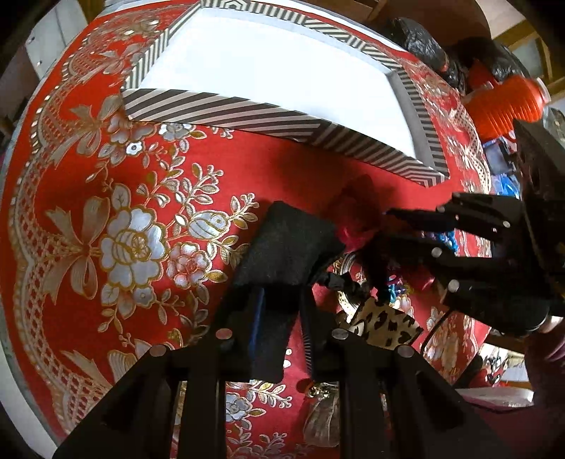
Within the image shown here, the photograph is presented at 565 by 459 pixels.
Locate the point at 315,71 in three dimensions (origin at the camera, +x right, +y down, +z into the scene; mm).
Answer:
(38, -193, 198)

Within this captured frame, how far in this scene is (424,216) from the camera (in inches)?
5.74

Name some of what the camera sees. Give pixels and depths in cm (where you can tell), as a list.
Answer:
- dark red bow (357, 212): 15.1 cm
- clear hair clip (321, 420)
- black hair clip (339, 281): 15.0 cm
- striped tray (226, 113): 13.0 cm
- orange ribbed jug (501, 102)
- leopard-print bow (385, 327): 11.3 cm

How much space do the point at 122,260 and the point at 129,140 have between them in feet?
0.293

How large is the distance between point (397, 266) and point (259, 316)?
0.117 metres

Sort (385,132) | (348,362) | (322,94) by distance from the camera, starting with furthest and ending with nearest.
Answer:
(385,132) > (322,94) > (348,362)

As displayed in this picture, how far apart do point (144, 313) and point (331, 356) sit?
0.110 metres

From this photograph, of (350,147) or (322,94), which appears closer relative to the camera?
(350,147)

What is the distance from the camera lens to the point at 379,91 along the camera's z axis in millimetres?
238

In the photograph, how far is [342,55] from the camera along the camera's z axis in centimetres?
22.8

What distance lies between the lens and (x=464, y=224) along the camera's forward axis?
0.415 ft

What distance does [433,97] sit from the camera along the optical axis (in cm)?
35.5

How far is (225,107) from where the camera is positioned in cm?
12.4

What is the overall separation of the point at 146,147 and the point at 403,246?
0.654 ft

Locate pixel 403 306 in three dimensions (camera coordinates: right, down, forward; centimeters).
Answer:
(11.8, 6.7, 18.1)

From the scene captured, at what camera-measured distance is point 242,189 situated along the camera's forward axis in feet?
0.478

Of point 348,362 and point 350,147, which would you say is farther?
point 350,147

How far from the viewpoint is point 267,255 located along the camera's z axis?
121mm
